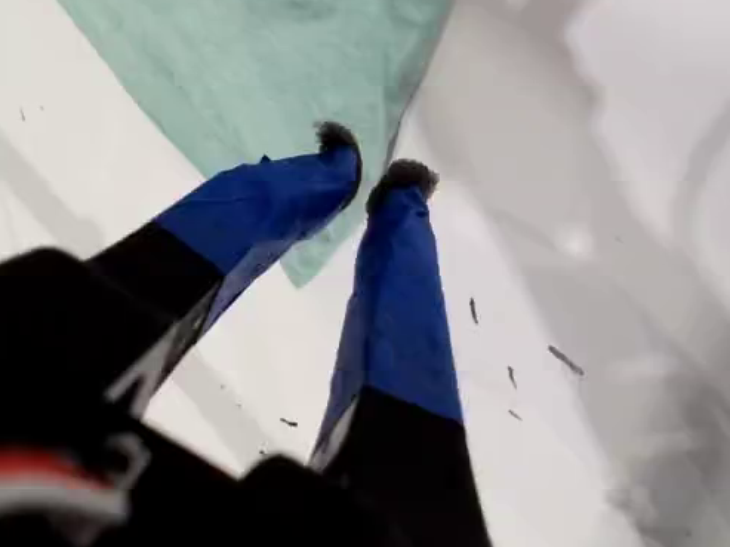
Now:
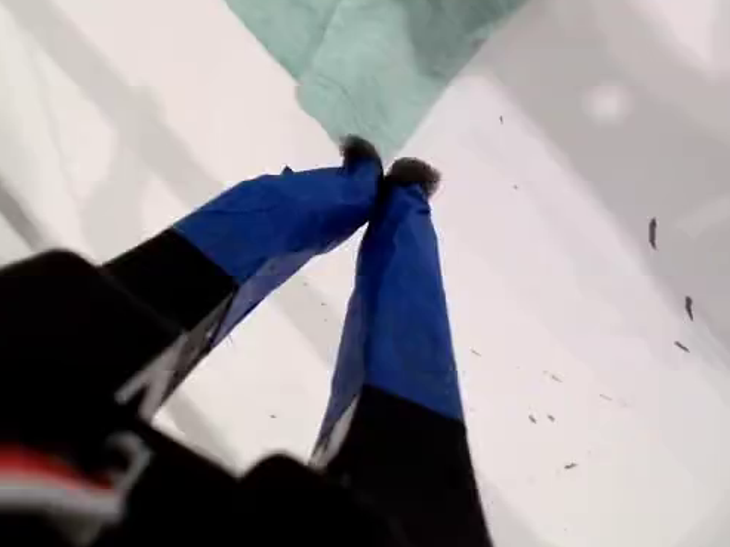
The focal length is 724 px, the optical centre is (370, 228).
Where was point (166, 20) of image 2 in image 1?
[112, 163]
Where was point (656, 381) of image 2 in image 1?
[509, 443]
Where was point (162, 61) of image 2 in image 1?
[109, 196]
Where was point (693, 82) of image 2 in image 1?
[491, 186]
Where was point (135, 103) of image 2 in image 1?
[87, 233]
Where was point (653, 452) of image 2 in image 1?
[518, 514]
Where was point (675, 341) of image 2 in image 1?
[517, 404]
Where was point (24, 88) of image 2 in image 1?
out of view
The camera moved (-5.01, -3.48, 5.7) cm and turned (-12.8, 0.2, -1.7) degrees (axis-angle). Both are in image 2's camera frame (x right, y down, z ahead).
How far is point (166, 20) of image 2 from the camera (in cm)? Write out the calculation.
In image 1: (112, 163)
Lens distortion: small
Corrected for the turn = (112, 163) rotated by (12.8, -0.2, 1.7) degrees = (101, -15)
Shift in x = 101 - 166 = -65 px
Pixels from centre = 101 - 370 = -269 px
Depth = (focal length * move right - pixels from centre * move ahead) / shift = (724 * (-5.01) - (-269) * 5.7) / (-65) = (-3627.24 - (-1533.3)) / (-65) = -2093.94 / (-65) = 32.2 cm
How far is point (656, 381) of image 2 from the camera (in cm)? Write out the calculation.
In image 1: (509, 443)
Lens distortion: small
Corrected for the turn = (509, 443) rotated by (12.8, -0.2, 1.7) degrees = (497, 279)
Shift in x = 497 - 656 = -159 px
Pixels from centre = 497 - 370 = 127 px
Depth = (focal length * move right - pixels from centre * move ahead) / shift = (724 * (-5.01) - 127 * 5.7) / (-159) = (-3627.24 - 723.9) / (-159) = -4351.14 / (-159) = 27.4 cm
